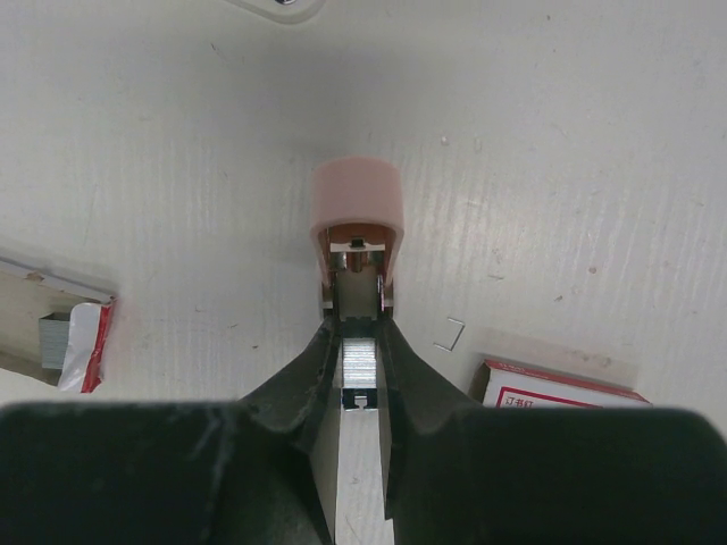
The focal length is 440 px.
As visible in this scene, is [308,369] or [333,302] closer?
[308,369]

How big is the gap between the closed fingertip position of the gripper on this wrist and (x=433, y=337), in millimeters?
39

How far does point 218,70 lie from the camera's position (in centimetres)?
15.3

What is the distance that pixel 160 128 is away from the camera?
15.6 centimetres

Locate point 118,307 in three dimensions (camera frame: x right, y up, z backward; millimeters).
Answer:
(-95, -12, -169)

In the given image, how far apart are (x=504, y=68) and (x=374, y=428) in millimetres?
146

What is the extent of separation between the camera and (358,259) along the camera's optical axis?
144 millimetres

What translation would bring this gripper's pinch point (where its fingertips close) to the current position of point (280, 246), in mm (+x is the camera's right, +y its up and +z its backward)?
(-31, 28, -17)

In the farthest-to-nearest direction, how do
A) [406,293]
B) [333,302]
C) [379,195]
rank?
[406,293], [333,302], [379,195]

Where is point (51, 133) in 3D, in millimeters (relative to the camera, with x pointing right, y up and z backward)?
(-112, 51, -156)

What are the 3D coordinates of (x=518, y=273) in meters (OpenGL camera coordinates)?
(0.059, 0.001, -0.170)

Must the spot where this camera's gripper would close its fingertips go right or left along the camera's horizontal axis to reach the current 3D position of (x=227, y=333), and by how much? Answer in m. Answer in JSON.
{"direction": "left", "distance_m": 0.052}

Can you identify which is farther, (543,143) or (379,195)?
(543,143)

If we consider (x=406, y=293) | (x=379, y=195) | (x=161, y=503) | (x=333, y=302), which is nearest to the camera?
(x=161, y=503)

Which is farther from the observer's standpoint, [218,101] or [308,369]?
[218,101]

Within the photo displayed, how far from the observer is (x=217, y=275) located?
0.550 feet

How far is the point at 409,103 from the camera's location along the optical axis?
0.514 feet

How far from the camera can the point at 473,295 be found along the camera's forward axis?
0.17 metres

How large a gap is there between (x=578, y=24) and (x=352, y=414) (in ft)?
0.55

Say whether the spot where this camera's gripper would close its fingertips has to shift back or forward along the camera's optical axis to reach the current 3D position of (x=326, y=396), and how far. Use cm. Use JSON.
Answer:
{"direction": "back", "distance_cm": 6.6}

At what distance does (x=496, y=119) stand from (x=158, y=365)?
0.16 metres

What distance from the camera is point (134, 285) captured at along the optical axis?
0.17 m

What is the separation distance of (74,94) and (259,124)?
2.57 inches

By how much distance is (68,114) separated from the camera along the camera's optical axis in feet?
0.51

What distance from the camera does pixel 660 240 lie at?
169 millimetres

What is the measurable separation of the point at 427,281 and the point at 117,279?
11.8 cm
